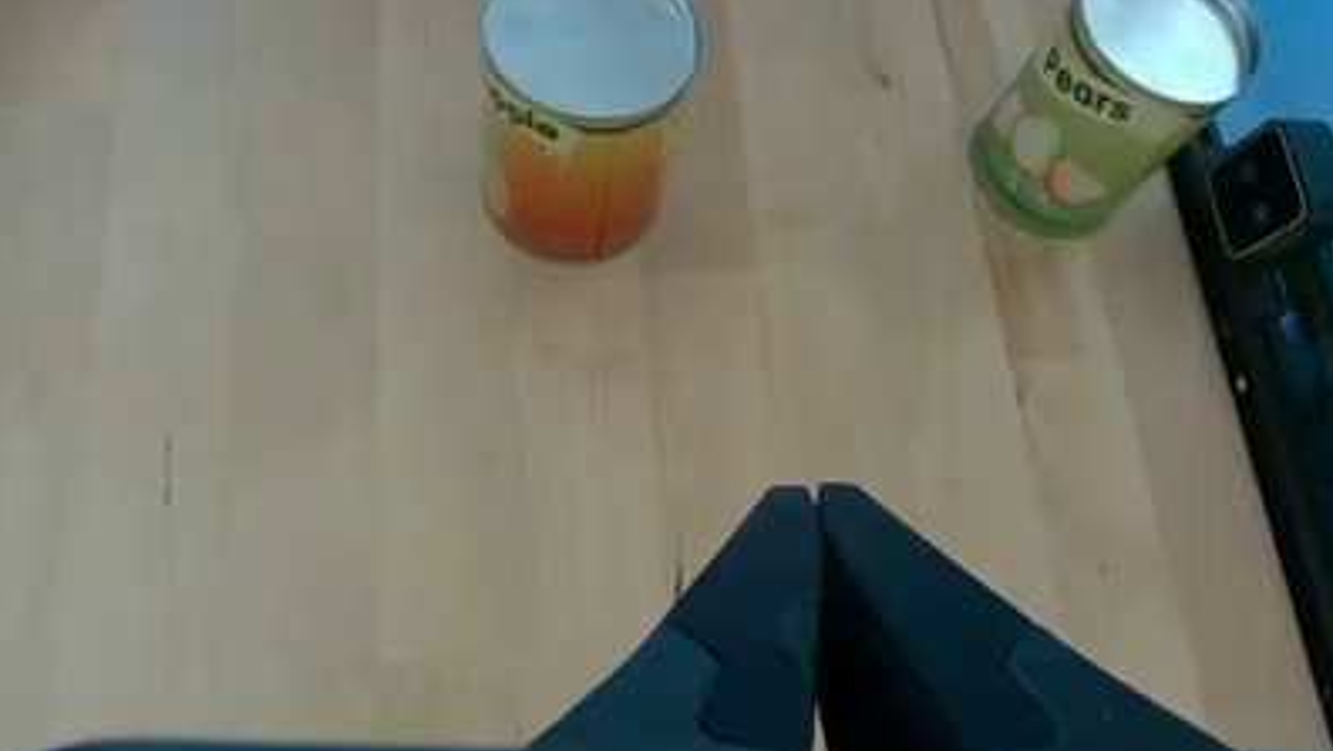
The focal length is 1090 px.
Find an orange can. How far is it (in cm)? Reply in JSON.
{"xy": [594, 25], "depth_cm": 33.3}
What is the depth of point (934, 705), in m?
0.065
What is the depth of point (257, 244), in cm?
38.8
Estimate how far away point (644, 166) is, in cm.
35.7
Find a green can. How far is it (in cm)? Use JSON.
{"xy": [1146, 62], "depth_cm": 36.3}
